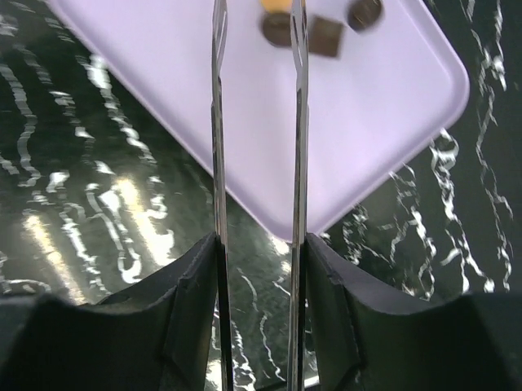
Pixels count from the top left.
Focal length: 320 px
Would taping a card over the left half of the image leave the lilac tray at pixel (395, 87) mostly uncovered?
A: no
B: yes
B

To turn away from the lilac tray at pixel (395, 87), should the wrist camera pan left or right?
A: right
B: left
B

